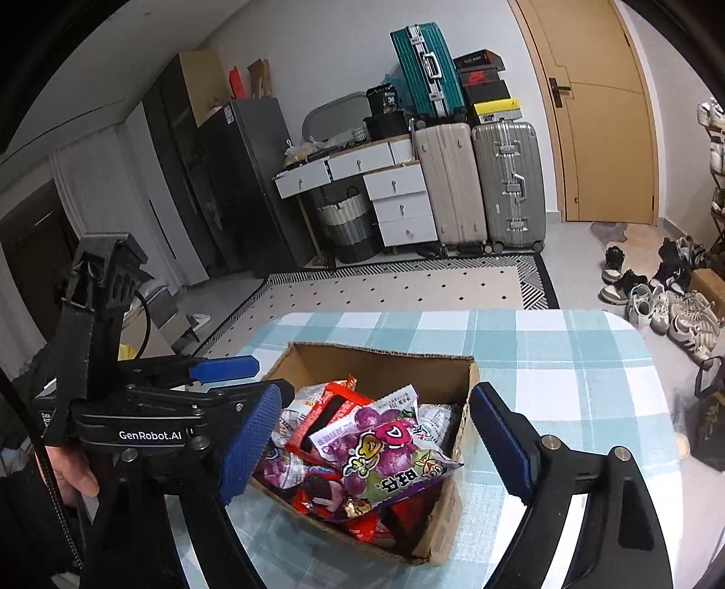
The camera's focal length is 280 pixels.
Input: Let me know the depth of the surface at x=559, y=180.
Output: 1.5 m
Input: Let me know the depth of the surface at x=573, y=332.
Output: 0.3 m
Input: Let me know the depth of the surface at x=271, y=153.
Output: 1.7 m
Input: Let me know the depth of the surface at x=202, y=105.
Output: 1.4 m
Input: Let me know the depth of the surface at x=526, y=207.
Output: 1.3 m
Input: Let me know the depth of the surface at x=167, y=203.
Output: 2.0 m
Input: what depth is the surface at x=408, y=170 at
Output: 1.4 m
